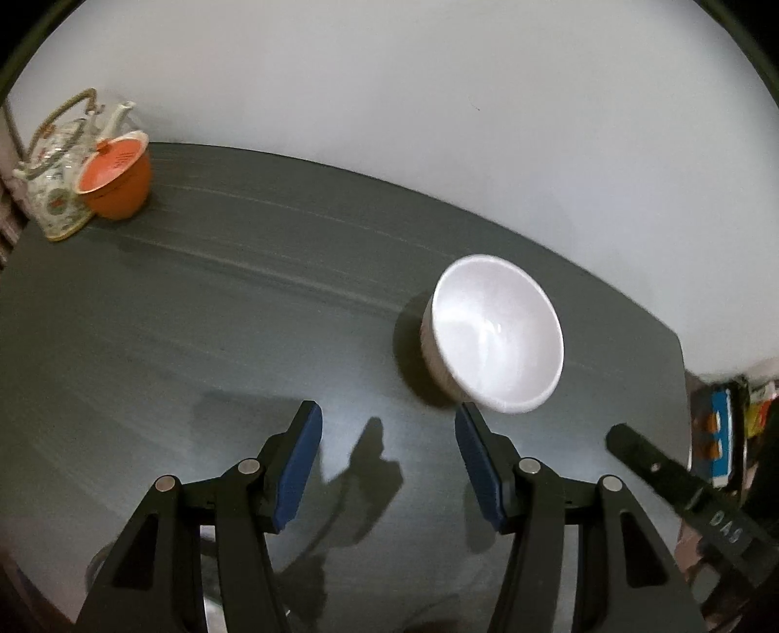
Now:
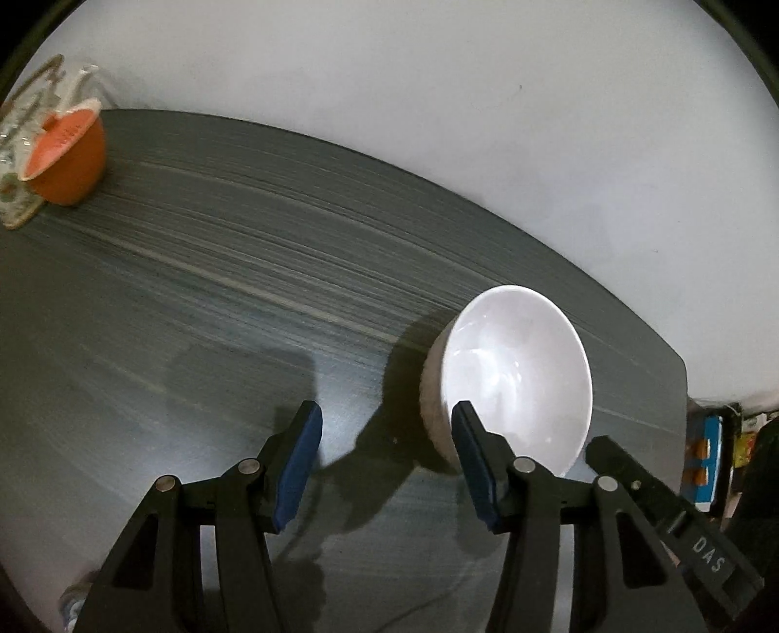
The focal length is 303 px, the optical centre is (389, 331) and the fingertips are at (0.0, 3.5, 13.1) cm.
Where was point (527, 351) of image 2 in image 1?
[505, 313]
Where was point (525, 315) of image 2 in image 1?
[496, 280]
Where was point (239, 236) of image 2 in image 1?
[263, 238]
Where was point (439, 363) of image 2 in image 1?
[431, 326]
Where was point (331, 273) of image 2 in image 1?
[341, 263]
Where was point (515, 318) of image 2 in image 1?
[489, 284]
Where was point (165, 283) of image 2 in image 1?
[200, 273]
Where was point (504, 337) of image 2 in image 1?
[483, 301]
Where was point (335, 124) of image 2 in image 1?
[340, 152]
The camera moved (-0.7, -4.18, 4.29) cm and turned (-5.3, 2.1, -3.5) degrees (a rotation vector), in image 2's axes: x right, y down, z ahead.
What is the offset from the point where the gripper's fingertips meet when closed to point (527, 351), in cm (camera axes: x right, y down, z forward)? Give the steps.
In image 1: (505, 313)
Lens distortion: small
Corrected for the turn = (505, 313) rotated by (5.3, -2.1, 3.5) degrees = (495, 292)
Disparity in y = 292 - 351 = -59 px
Pixels from centre = 292 - 331 = -39 px
Depth = (focal length * move down - pixels from centre * move ahead) / disparity = (303 * (-4.18) - (-39) * 4.29) / (-59) = (-1266.54 - (-167.31)) / (-59) = -1099.23 / (-59) = 18.6 cm
Right of the camera ≈ 9.2 cm
Down from the camera ≈ 1.4 cm
From the fingertips = (right, down, depth) - fingertips = (9.2, 1.4, 18.6) - (0.0, 3.5, 13.1) = (9.2, -2.1, 5.5) cm
Between the fingers? no
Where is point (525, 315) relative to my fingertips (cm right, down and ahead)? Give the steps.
In image 1: (496, 280)
Lens distortion: small
Corrected for the turn = (496, 280) rotated by (5.3, -2.1, 3.5) degrees = (489, 258)
Disparity in y = 258 - 315 = -57 px
Pixels from centre = 258 - 331 = -73 px
Depth = (focal length * move down - pixels from centre * move ahead) / disparity = (303 * (-4.18) - (-73) * 4.29) / (-57) = (-1266.54 - (-313.17)) / (-57) = -953.37 / (-57) = 16.7 cm
Right of the camera ≈ 8.1 cm
Down from the camera ≈ -0.9 cm
From the fingertips = (right, down, depth) - fingertips = (8.1, -0.9, 16.7) - (0.0, 3.5, 13.1) = (8.1, -4.4, 3.6) cm
Between the fingers? no
